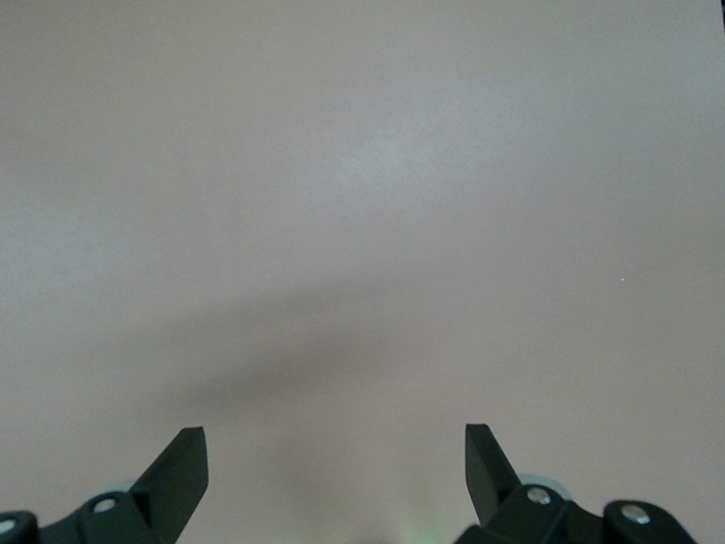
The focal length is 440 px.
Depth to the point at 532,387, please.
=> 66.5 centimetres.
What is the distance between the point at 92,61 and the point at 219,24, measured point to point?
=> 18.0 centimetres.
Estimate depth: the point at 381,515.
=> 69.4 centimetres.
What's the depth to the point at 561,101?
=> 60.6 centimetres.
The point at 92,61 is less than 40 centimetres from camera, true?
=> Nope.
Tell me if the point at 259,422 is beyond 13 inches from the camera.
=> Yep.
